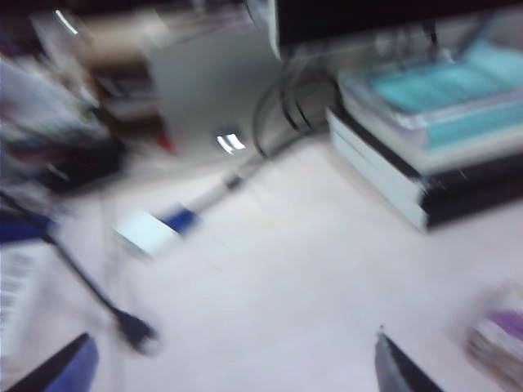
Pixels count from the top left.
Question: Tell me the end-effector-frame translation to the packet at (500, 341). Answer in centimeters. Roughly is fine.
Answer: right: 18, down: 14 and forward: 12

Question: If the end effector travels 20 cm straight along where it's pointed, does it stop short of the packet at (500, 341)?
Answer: no

